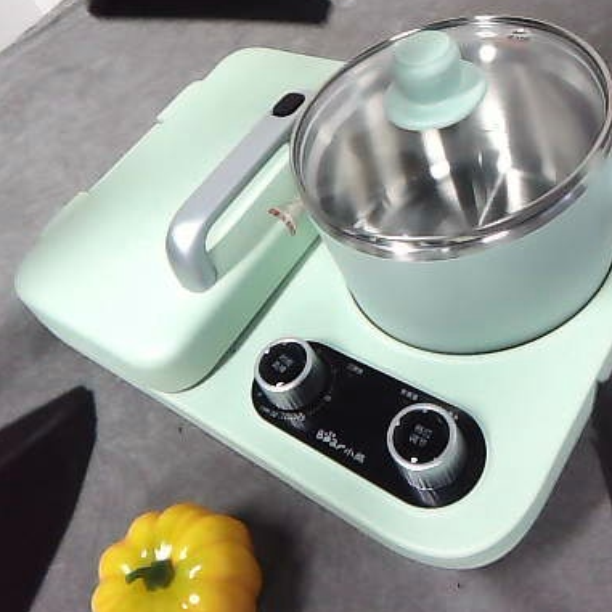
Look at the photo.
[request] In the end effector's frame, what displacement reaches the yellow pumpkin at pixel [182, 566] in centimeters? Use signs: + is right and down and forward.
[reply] [-8, 20, 16]
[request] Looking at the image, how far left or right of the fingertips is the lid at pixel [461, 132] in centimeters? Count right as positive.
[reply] 6
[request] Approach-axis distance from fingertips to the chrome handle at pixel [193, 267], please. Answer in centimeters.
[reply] 26
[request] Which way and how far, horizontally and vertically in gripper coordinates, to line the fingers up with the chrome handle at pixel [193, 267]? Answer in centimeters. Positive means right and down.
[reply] [-8, 9]
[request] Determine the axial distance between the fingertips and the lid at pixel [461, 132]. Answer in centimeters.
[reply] 24
